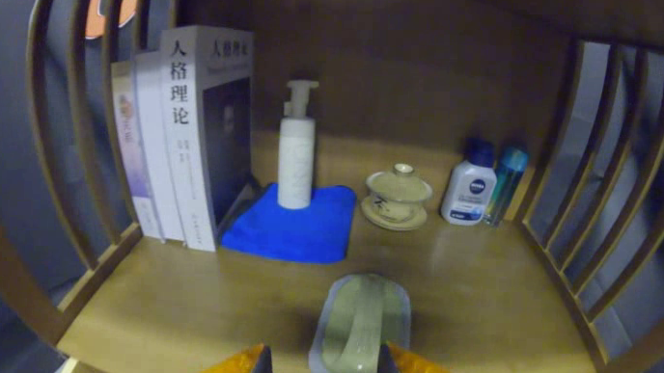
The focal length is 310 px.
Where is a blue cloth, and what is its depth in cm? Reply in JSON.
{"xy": [276, 233], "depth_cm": 33.2}
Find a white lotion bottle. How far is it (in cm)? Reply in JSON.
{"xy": [298, 127], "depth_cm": 34.6}
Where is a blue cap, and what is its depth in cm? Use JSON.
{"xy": [512, 156], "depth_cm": 35.7}
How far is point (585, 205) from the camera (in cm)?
28.0
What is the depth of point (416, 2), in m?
0.268
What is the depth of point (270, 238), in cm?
32.7
